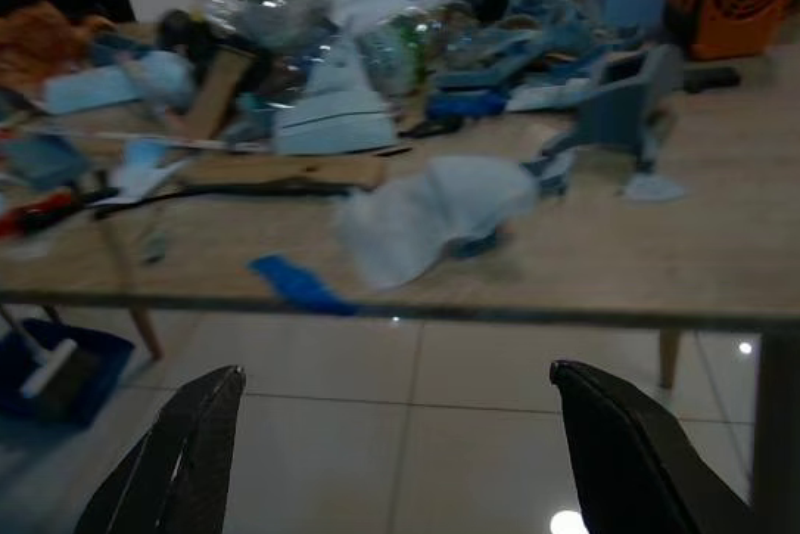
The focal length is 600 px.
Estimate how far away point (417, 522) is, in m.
0.929
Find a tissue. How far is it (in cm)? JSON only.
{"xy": [436, 210], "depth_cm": 30.8}
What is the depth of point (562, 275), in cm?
26.8
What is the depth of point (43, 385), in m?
1.154
